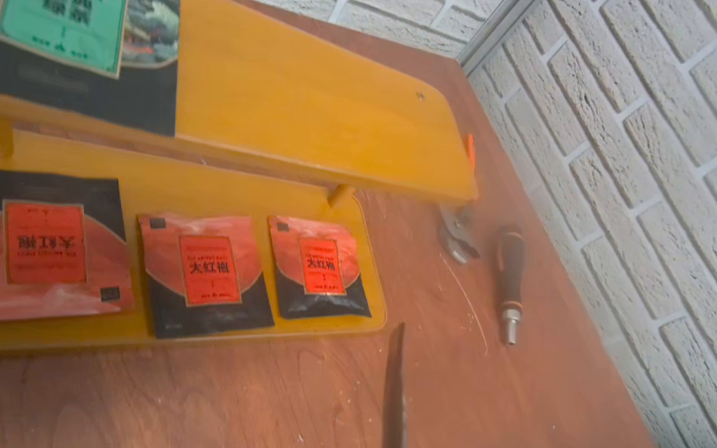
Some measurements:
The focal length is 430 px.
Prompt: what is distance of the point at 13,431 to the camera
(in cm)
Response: That's 23.5 centimetres.

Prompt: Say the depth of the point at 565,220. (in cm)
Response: 67.6 centimetres, roughly.

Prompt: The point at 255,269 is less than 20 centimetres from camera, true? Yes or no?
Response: No

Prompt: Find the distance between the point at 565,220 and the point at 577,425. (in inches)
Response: That's roughly 12.6 inches.

